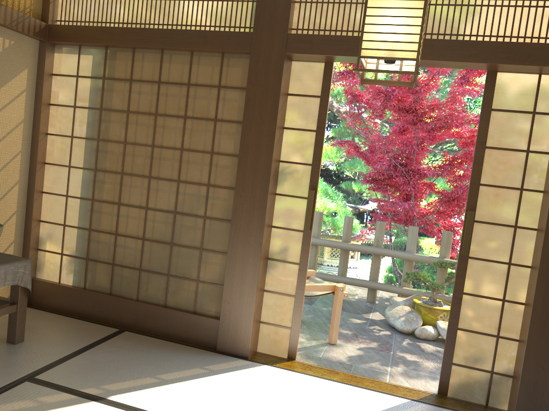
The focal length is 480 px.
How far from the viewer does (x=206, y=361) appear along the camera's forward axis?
336cm

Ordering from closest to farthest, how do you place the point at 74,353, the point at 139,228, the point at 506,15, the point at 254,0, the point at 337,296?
the point at 506,15 → the point at 74,353 → the point at 254,0 → the point at 139,228 → the point at 337,296

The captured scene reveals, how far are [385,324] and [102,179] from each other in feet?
10.7

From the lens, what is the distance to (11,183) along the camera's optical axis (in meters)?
3.85

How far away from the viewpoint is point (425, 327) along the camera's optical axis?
15.6 ft

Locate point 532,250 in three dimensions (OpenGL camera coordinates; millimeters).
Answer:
(1692, -297, -3117)

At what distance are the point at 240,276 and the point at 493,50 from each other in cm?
226

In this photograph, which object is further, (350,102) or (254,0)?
(350,102)

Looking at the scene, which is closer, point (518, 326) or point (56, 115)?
point (518, 326)

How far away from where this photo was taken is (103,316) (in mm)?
3896

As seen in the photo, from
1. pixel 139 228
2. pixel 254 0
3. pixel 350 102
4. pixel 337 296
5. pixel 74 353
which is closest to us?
pixel 74 353

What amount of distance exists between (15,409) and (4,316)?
58.6 inches

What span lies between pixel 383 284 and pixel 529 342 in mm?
2899

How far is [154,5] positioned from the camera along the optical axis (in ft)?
12.2

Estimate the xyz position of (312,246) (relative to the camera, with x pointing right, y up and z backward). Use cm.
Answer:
(49, -53, -618)

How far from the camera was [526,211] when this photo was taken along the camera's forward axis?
3.12 m

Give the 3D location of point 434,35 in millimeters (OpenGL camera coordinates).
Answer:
(1054, 1125, -3131)

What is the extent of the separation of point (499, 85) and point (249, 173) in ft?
5.84

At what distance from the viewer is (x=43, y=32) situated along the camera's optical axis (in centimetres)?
386

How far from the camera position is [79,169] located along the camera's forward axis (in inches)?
156

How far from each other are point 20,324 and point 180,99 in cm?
198

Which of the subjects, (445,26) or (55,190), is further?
(55,190)

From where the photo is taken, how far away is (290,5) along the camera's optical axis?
3.30 meters
